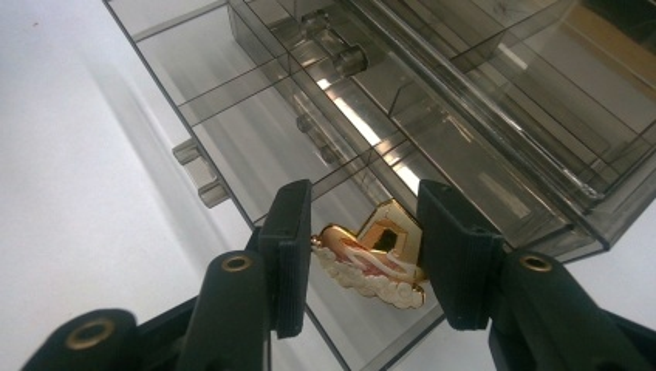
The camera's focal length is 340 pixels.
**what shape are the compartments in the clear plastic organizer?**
rectangular

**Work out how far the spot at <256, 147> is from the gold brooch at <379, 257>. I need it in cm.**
The spot at <256, 147> and the gold brooch at <379, 257> sit about 14.9 centimeters from each other.

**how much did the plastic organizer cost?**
i can't tell its price from the photo.

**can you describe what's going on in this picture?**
a black two-fingered gripper is positioned around a small shiny trinket with gold edges and a bumpy cream-colored border. behind it is a see-through smoky plastic organizer with dividers, all on a plain white surface.

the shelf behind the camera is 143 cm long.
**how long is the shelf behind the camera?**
the shelf behind the camera is 143 cm long.

